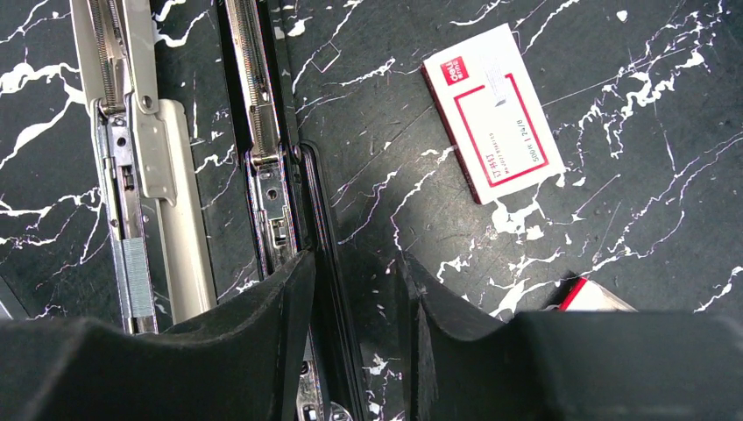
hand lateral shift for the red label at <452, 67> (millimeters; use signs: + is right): +43
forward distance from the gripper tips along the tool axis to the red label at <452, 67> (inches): 2.8
